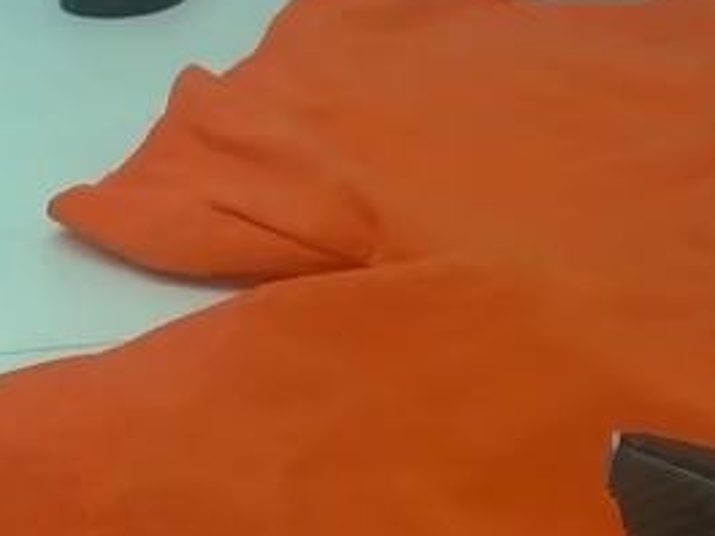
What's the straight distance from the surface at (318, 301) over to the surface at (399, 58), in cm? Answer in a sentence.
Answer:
As the crow flies, the surface at (318, 301) to the surface at (399, 58) is 19.9 centimeters.
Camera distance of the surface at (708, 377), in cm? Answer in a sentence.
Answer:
The surface at (708, 377) sits 23.3 centimeters from the camera.
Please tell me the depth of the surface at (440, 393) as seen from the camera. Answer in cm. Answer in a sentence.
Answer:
The distance between the lens and the surface at (440, 393) is 22.1 centimeters.
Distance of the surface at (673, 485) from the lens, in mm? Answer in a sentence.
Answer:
The surface at (673, 485) has a depth from the camera of 98 millimeters.
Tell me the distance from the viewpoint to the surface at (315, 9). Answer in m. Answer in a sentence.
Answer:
Seen from the camera, the surface at (315, 9) lies at a depth of 0.453 meters.
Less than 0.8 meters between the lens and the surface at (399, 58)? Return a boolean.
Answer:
true
